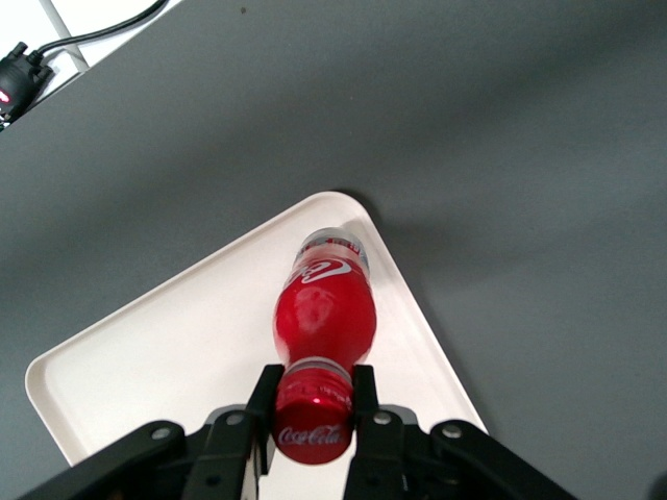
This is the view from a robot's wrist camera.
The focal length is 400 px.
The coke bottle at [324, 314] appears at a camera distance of 17.2cm.
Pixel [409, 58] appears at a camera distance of 29.0cm.
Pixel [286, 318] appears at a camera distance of 17.7cm.
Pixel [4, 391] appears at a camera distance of 38.9cm.
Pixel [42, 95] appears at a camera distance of 34.5cm.
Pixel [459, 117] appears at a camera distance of 29.1cm.
